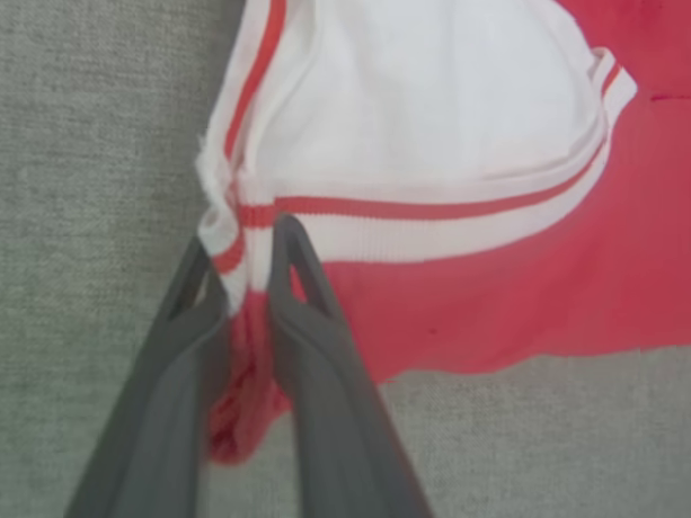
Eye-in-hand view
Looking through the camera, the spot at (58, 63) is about 4.6 in away.
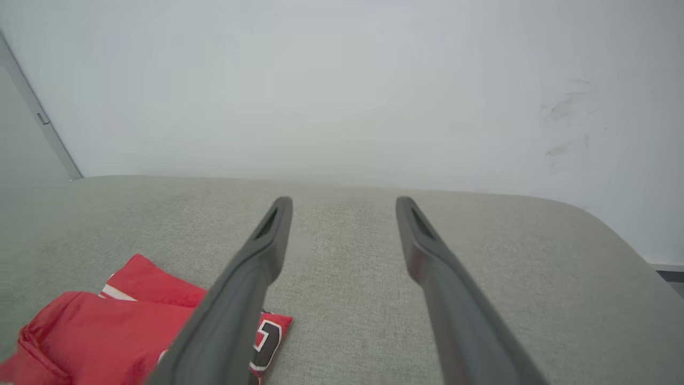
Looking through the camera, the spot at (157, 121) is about 27.9 in away.
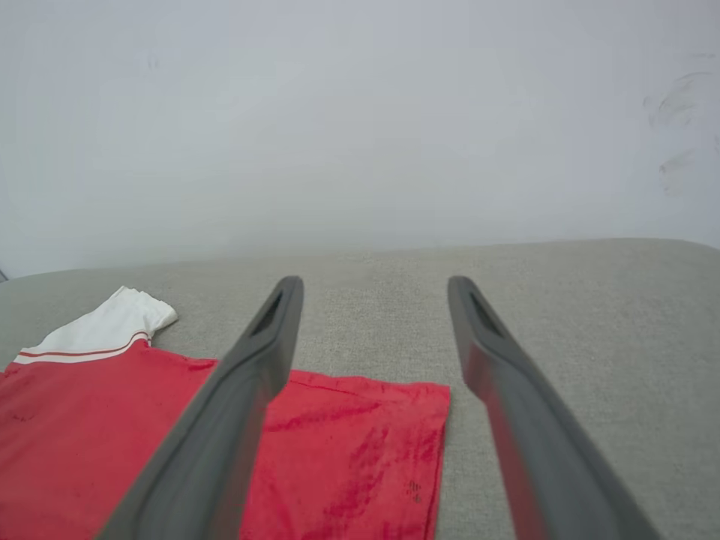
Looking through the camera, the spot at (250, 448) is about 2.8 in away.
